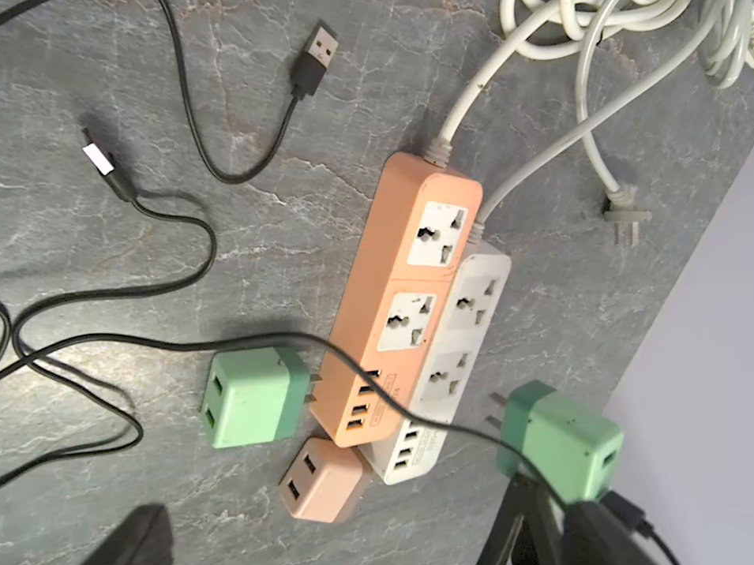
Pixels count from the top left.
1. Not the length, the width: how wide is the adapter seen at column 564, row 438, in metres? Round it.
The adapter seen at column 564, row 438 is roughly 0.03 metres across.
2. Depth reading at the white power strip seen at column 461, row 339, in metres? Round it.
From where the picture was taken, the white power strip seen at column 461, row 339 is about 0.33 metres away.
3. how far the adapter seen at column 564, row 438 from the white power strip seen at column 461, row 339
(Unit: metres) Round it.
As the crow flies, the adapter seen at column 564, row 438 to the white power strip seen at column 461, row 339 is 0.11 metres.
